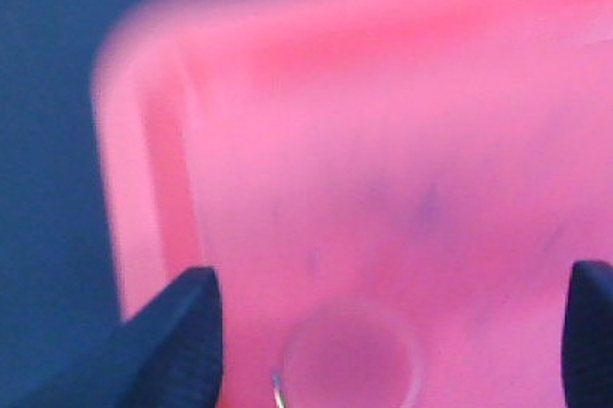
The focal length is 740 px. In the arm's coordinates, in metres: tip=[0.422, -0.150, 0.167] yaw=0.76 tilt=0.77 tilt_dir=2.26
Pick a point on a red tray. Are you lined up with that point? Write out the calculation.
Red tray: pixel (392, 140)
Going straight down, the gripper lands at: (371, 365)
Error right in the image ~ 0.011 m
Error up in the image ~ 0.096 m
Image right, in the arm's axes = (cos(yaw), sin(yaw)) = (cos(0.76), sin(0.76)) = (0.725, 0.689)
Image up, in the arm's axes = (-sin(yaw), cos(yaw)) = (-0.689, 0.725)
Move = error right * image right + error up * image up = 0.011 * (0.725, 0.689) + 0.096 * (-0.689, 0.725) = (-0.058, 0.077) m
Goal = tip + move = (0.422, -0.150) + (-0.058, 0.077) = (0.364, -0.073) m
Length of the move = sqrt((-0.058)**2 + 0.077**2) = 0.096 m
Lined up (within 0.02 m)? 0.096 >= 0.02, so no
